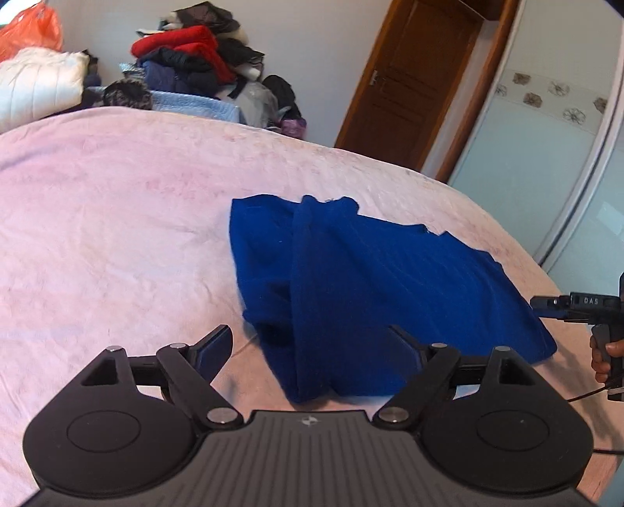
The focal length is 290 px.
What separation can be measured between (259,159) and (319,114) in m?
2.038

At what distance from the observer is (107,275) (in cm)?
19.0

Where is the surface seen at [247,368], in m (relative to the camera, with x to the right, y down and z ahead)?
(-0.041, 0.072, 0.181)

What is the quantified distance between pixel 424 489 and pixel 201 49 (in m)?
1.838

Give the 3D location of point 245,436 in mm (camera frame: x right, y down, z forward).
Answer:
(-13, 37, 52)

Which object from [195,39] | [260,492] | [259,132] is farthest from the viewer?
[195,39]

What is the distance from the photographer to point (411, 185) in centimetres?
72.7

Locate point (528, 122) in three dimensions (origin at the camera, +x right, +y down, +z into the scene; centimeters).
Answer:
(99.6, -62.3, 94.2)

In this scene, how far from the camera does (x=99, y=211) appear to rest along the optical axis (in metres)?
0.241

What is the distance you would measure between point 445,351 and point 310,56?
2472 mm

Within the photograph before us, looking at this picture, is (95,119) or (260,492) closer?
(260,492)

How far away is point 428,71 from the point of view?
2.058 meters

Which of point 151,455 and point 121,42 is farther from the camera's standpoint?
point 121,42

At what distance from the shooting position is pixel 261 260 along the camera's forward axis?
0.827ft

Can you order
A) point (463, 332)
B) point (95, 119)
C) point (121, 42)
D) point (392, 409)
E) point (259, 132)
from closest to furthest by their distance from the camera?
point (392, 409)
point (463, 332)
point (95, 119)
point (259, 132)
point (121, 42)

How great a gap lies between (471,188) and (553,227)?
0.571m

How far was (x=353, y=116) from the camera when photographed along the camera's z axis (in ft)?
7.396

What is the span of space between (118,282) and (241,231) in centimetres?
12.7

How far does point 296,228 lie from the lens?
12.03 inches

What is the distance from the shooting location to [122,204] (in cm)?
26.5

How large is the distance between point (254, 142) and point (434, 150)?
248.4 cm

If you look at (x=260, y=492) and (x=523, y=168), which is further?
(x=523, y=168)

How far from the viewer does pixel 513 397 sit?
0.186 ft
